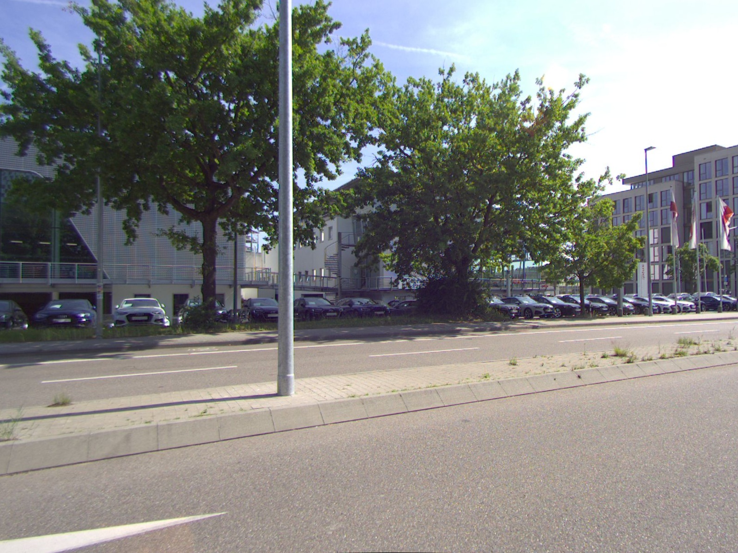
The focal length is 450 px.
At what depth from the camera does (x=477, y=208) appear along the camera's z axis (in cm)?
2362

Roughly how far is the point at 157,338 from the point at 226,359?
5.22 m

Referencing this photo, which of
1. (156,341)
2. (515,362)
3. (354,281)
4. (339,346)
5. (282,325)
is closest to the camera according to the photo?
(282,325)

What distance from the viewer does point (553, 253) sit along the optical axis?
24.5 metres

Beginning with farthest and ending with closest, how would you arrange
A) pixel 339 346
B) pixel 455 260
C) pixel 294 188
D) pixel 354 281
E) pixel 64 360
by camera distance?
pixel 354 281, pixel 455 260, pixel 294 188, pixel 339 346, pixel 64 360

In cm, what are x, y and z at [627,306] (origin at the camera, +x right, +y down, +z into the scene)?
(1868, 204, 3170)

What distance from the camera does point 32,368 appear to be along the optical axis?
8810 mm

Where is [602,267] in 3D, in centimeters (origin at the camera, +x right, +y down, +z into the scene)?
(1490, -53, 2819)

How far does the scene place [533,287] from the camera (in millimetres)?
49967

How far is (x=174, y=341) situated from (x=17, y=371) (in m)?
4.99

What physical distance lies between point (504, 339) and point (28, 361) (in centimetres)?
1136

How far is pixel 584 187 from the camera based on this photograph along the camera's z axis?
20.8m

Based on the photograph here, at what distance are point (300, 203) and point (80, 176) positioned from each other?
7.25m

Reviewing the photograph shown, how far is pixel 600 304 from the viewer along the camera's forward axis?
30.0 m

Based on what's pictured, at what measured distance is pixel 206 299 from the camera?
1715cm

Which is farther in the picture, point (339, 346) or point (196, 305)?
point (196, 305)

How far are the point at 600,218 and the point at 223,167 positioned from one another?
22.9 m

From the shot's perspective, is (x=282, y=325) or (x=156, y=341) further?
(x=156, y=341)

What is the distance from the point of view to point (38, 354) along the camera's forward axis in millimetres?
11173

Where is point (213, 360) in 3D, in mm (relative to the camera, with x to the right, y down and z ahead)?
(-3147, 1638, 9439)

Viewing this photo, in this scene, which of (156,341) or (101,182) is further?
(101,182)

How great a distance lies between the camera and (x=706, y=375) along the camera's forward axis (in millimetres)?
6831

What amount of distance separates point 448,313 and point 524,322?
3704 millimetres
